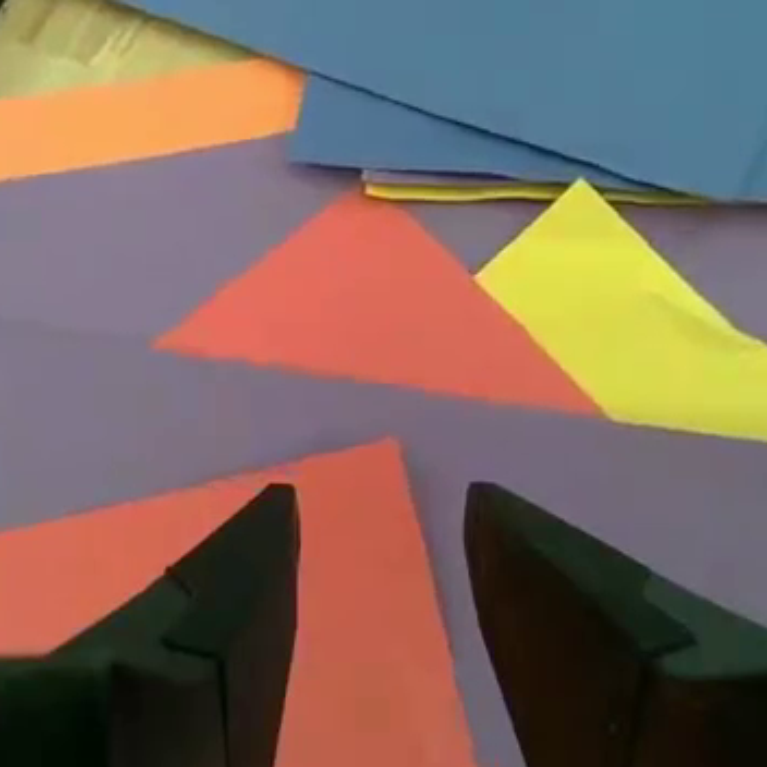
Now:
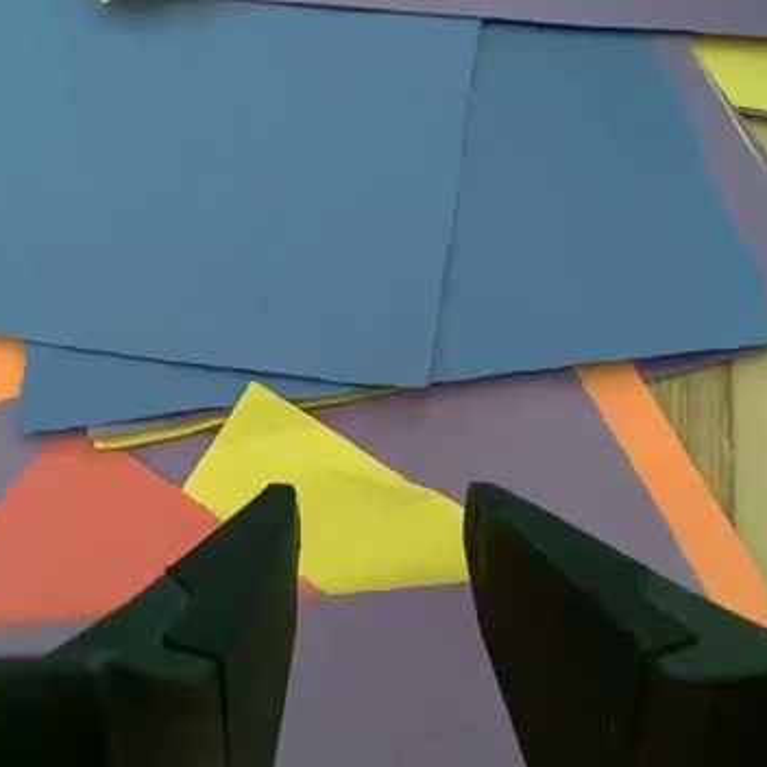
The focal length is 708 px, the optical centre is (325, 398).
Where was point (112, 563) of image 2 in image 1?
[384, 336]
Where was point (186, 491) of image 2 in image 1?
[479, 281]
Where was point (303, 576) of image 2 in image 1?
[590, 397]
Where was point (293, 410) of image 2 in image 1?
[610, 214]
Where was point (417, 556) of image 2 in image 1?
[724, 407]
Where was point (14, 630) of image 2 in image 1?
[275, 379]
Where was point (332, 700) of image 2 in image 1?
[601, 528]
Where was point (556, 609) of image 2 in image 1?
on the gripper
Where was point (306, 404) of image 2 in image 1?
[624, 218]
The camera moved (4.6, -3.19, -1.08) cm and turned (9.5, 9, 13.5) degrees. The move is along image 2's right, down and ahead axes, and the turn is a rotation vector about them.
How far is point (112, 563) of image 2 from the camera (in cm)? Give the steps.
Match in image 1: (384, 336)
Lens distortion: small
Without the rotation = (384, 336) rotated by (-9.5, -9, -13.5) degrees = (271, 454)
Shift in x = 271 - 112 = 159 px
Pixels from centre = 271 - 325 = -54 px
Depth = (focal length * move right - pixels from centre * move ahead) / shift = (708 * 4.6 - (-54) * (-1.08)) / 159 = (3256.8 - 58.32) / 159 = 3198.48 / 159 = 20.1 cm
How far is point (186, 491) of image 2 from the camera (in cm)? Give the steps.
Match in image 1: (479, 281)
Lens distortion: small
Without the rotation = (479, 281) rotated by (-9.5, -9, -13.5) degrees = (348, 381)
Shift in x = 348 - 186 = 162 px
Pixels from centre = 348 - 325 = 23 px
Depth = (focal length * move right - pixels from centre * move ahead) / shift = (708 * 4.6 - 23 * (-1.08)) / 162 = (3256.8 - (-24.84)) / 162 = 3281.64 / 162 = 20.3 cm
